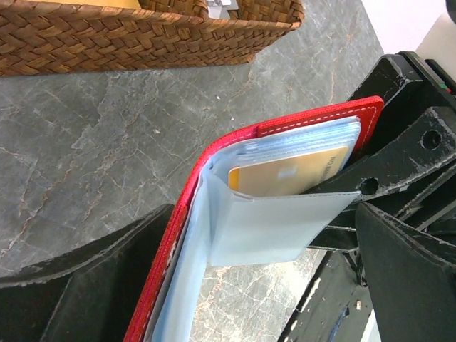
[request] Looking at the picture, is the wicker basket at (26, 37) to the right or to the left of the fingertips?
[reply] left
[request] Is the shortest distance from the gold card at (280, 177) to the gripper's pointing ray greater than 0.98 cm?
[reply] yes
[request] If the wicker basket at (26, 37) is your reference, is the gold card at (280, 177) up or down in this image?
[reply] down
